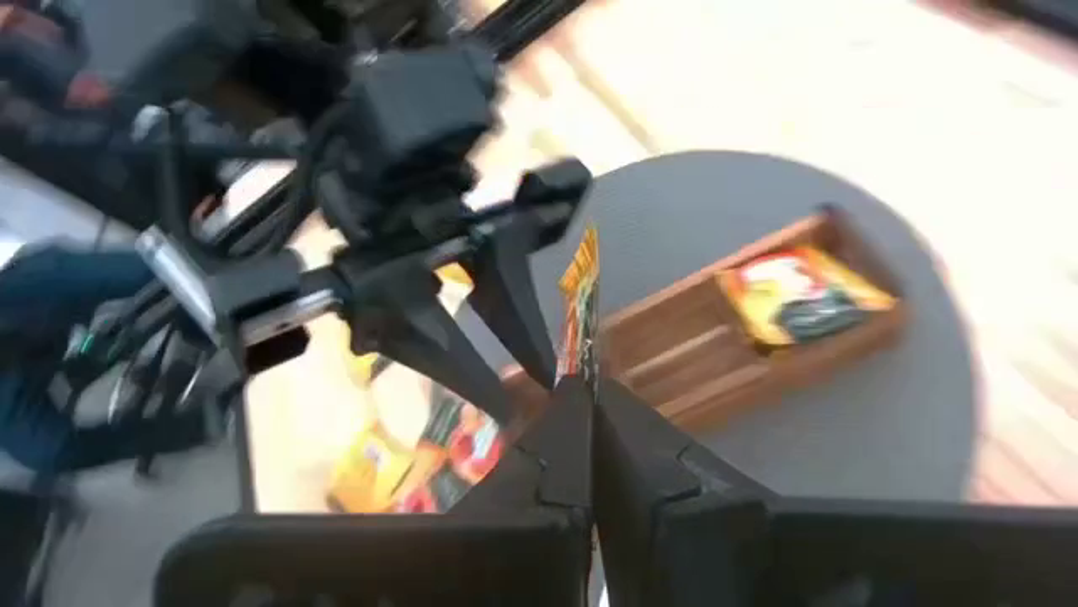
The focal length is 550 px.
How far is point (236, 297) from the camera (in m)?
0.19
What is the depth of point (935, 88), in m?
0.39
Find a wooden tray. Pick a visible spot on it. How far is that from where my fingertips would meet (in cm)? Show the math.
Where the fingertips would meet: pixel (587, 400), depth ≈ 10.9 cm
Wooden tray: pixel (683, 354), depth ≈ 37.5 cm
Forward = object depth - fingertip depth = 37.5 - 10.9 = 26.6 cm
Right of the fingertips ≈ 9.1 cm
Down from the fingertips ≈ 1.4 cm
Distance = √(forward² + right² + down²) = √(26.6² + 9.1² + 1.4²) = 28.1 cm
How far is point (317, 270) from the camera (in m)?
0.22
